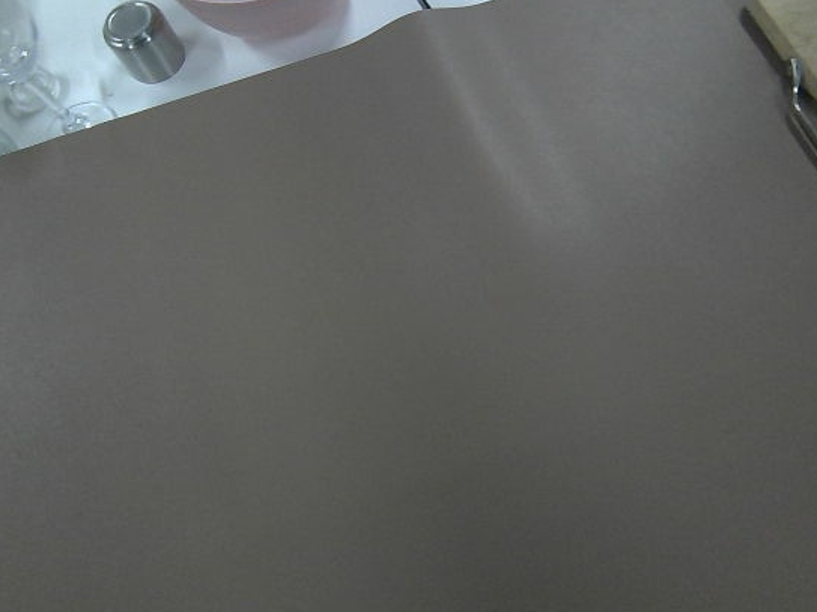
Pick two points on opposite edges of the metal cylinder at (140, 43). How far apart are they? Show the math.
Physical size ~ 5.3 cm
Opposite edges: (121, 59), (167, 23)
Size in pixels = sqrt((167 - 121)**2 + (59 - 23)**2) = 58 px
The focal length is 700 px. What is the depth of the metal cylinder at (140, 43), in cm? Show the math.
Depth = focal length * physical size / size in pixels = 700 * 5.3 / 58 = 64.0 cm
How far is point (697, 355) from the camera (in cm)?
40.8
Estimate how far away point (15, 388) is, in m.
0.449
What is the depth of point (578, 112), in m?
0.481
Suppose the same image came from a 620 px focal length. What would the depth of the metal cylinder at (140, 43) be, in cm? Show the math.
Depth = focal length * physical size / size in pixels = 620 * 5.3 / 58 = 56.7 cm
